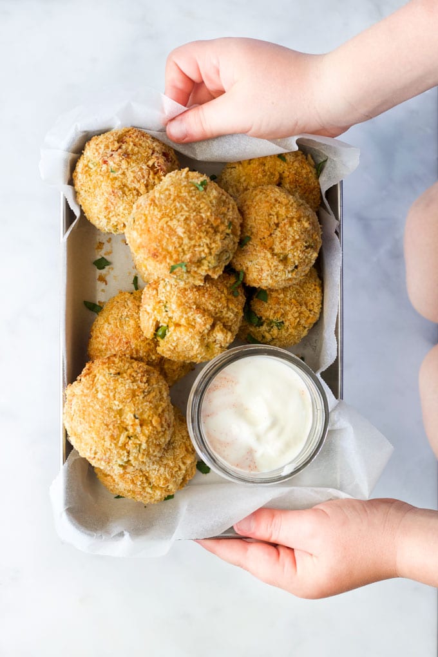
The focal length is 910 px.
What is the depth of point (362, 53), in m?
0.522
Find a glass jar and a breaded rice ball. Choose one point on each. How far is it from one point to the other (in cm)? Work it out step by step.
Glass jar: at (257, 414), depth ≈ 52.2 cm
Breaded rice ball: at (119, 414), depth ≈ 50.4 cm
Gap across the image ≈ 7.7 cm
Depth gap = 52.2 - 50.4 = 1.8 cm
Straight-line distance = sqrt(gap across the image^2 + depth gap^2) = sqrt(7.7^2 + 1.8^2) = 7.9 cm
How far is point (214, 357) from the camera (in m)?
0.528
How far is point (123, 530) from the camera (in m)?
0.540
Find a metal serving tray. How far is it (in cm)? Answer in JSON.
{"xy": [70, 317], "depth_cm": 54.2}
